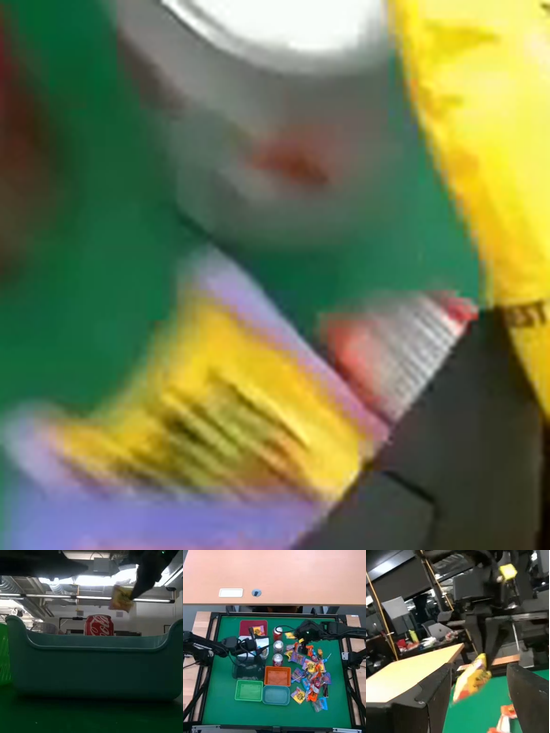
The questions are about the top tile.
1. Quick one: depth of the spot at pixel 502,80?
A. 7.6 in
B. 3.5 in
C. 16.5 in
B
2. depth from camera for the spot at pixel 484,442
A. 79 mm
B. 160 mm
A
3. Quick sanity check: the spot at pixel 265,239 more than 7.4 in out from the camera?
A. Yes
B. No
A
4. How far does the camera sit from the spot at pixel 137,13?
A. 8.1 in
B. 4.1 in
A
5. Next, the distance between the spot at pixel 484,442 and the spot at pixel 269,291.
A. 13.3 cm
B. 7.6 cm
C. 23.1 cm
C
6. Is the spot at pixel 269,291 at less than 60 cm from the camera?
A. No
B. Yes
B
